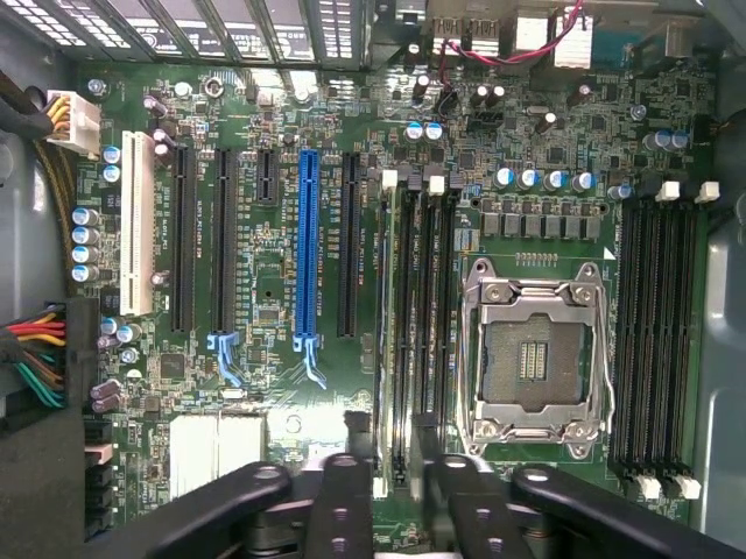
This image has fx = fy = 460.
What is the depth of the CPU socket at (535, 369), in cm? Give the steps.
Physical size ≈ 8.3 cm
Opposite edges: (533, 441), (539, 279)
Size in pixels = √((539 − 533)² + (441 − 279)²) = 162 px
Depth = focal length × physical size ÷ size in pixels = 460 × 8.3 ÷ 162 = 23.6 cm
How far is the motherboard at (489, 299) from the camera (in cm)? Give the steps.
Physical size ≈ 30.7 cm
Opposite edges: (100, 310), (702, 294)
Size in pixels = √((702 − 100)² + (310 − 294)²) = 602 px
Depth = focal length × physical size ÷ size in pixels = 460 × 30.7 ÷ 602 = 23.5 cm
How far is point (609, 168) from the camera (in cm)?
23.5
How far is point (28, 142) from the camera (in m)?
0.202
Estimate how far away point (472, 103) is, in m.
0.228
